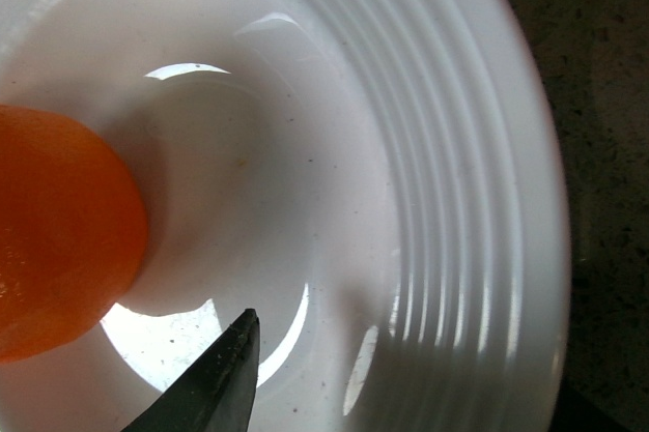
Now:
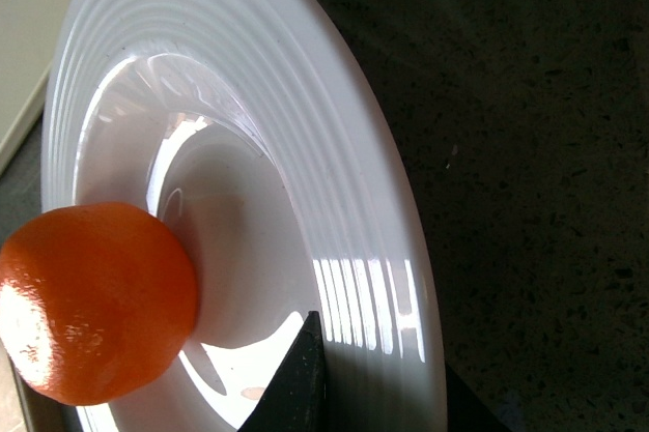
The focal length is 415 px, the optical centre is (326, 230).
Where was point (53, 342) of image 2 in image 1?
out of view
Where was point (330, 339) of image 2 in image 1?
moved
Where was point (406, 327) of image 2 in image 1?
moved
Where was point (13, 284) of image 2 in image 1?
out of view
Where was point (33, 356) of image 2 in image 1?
out of view
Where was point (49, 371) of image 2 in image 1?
out of view
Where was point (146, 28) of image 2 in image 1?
out of view
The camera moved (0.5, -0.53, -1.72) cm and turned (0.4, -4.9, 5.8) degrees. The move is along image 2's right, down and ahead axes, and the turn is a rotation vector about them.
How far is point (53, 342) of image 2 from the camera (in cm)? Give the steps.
Same point in image 1: out of view, so can't triangulate
Depth ≈ 12.3 cm
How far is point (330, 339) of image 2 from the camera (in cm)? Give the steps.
Same point in image 1: it moved, so can't triangulate
Depth ≈ 8.1 cm
